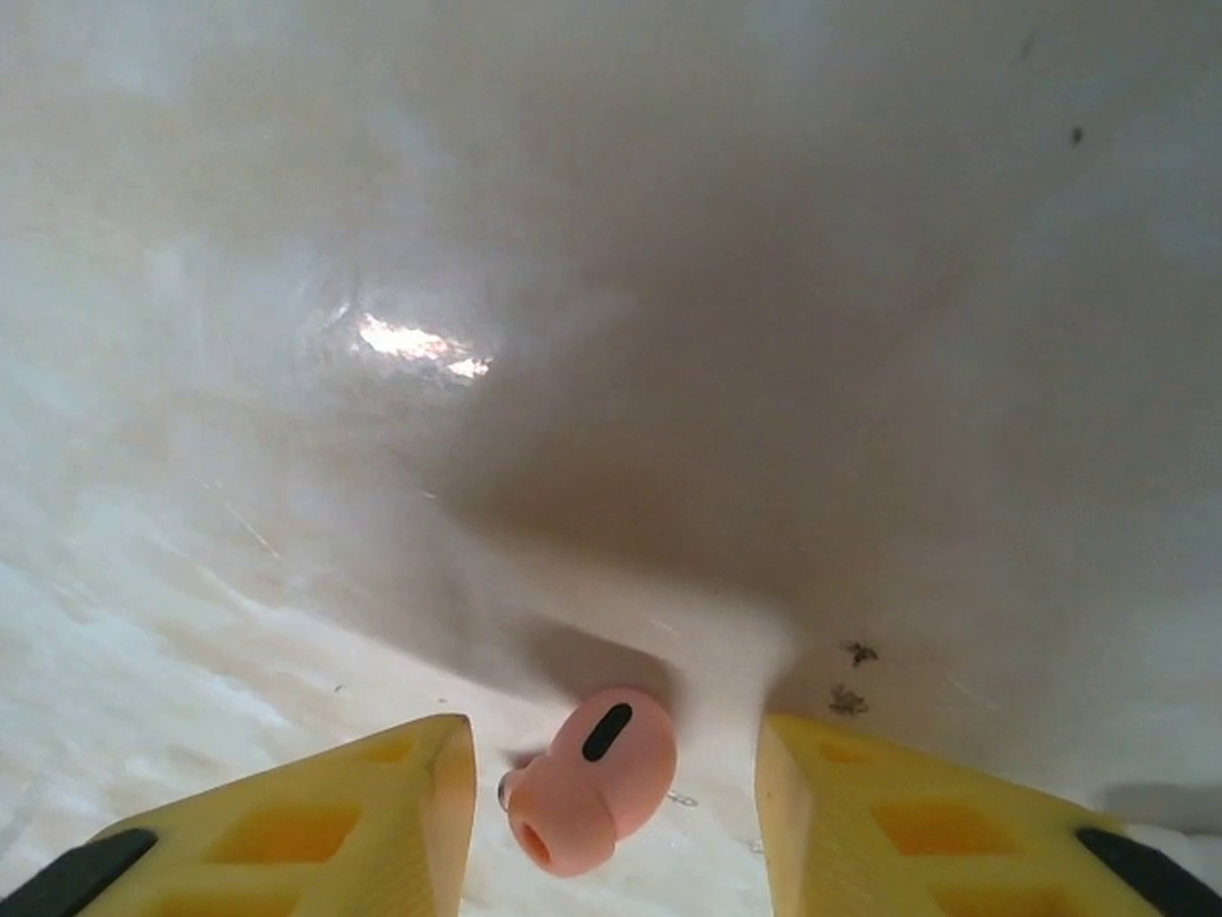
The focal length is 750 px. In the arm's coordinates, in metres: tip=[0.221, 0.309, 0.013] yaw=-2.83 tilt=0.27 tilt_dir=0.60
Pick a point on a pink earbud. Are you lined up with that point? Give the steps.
Pink earbud: at (604, 774)
Where the gripper would land: (616, 750)
Gap right in the picture ~ 0.000 m
Gap up in the picture ~ 0.005 m (as if seen from straight overhead; perspective puts the point's pixel below the landing spot)
Picture right, in the arm's axes = (cos(yaw), sin(yaw)) = (cos(-2.83), sin(-2.83)) = (-0.952, -0.307)
Picture up, in the arm's axes = (-sin(yaw), cos(yaw)) = (0.307, -0.952)
Move = gap right * picture right + gap up * picture up = 0.000 * (-0.952, -0.307) + 0.005 * (0.307, -0.952) = (0.002, -0.005) m
New position = tip + move = (0.221, 0.309) + (0.002, -0.005) = (0.223, 0.304) m
Distance to move = sqrt(0.002**2 + (-0.005)**2) = 0.005 m
Lined up (within 0.02 m)? 0.005 < 0.02, so yes
